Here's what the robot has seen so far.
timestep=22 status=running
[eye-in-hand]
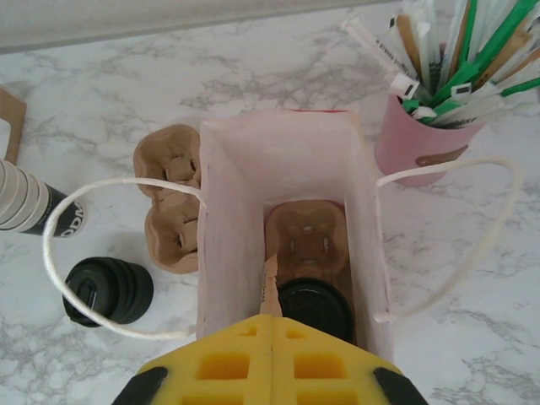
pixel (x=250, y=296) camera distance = 13.3 inches
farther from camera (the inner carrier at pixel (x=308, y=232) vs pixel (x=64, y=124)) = Pixel (x=64, y=124)
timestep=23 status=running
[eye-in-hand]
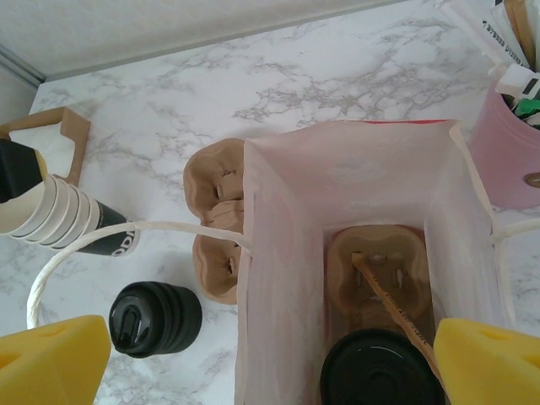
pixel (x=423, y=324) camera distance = 12.9 inches
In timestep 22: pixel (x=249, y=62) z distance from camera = 23.0 inches
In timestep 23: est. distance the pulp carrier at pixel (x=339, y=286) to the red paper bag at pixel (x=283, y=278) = 5.9 inches
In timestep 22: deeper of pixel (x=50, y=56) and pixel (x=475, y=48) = Pixel (x=50, y=56)
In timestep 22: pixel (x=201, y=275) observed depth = 8.4 inches
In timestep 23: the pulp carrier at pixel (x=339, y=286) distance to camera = 14.3 inches
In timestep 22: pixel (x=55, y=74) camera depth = 26.3 inches
